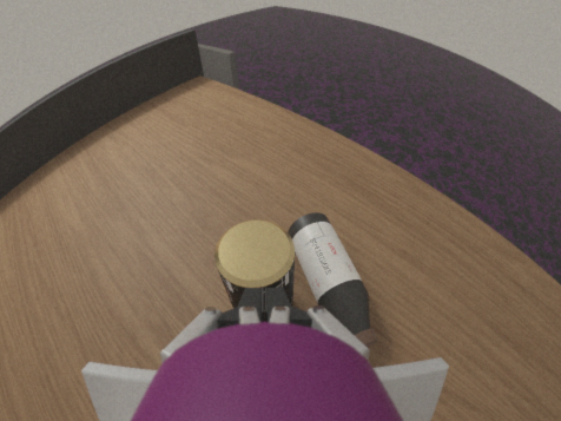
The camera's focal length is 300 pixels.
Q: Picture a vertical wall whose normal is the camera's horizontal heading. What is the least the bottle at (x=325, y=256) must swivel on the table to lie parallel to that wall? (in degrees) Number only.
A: 71
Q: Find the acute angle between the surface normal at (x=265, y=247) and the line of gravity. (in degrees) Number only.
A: 0
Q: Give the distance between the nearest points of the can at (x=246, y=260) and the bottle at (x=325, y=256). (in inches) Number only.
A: 0.8
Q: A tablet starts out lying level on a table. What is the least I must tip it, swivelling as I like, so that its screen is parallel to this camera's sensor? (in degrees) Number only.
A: 41
